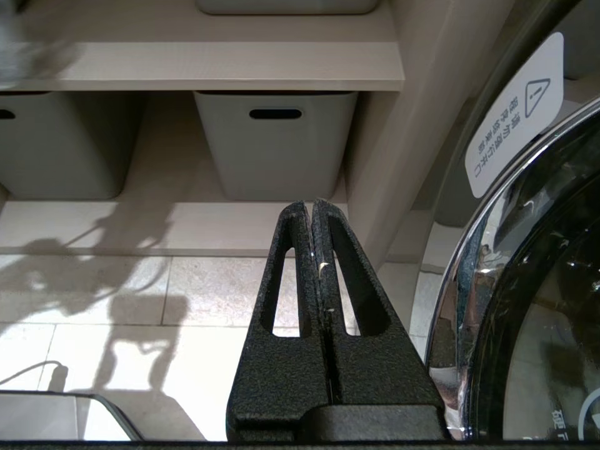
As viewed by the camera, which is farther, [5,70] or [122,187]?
[122,187]

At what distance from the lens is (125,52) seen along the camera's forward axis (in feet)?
1.518

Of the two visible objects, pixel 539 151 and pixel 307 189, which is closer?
pixel 539 151

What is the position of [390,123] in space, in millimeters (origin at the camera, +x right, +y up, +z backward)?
(112, 126, -508)

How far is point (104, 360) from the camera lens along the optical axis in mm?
716

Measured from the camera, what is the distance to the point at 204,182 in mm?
871

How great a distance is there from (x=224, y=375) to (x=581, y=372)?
618 mm

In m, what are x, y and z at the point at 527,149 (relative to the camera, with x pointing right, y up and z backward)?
(0.118, 0.040, -0.216)

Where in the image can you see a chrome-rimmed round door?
[563, 281]

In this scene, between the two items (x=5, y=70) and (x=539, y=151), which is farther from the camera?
(x=5, y=70)

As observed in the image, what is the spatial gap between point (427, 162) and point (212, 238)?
473 millimetres

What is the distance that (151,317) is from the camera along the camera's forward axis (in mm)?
762

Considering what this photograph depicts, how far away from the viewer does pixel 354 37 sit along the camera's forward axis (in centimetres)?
48.4

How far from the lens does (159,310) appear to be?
0.770 m

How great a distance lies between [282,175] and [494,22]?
0.483m

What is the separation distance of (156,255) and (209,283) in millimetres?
126

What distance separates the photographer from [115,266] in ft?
2.650

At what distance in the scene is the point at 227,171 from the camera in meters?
0.752
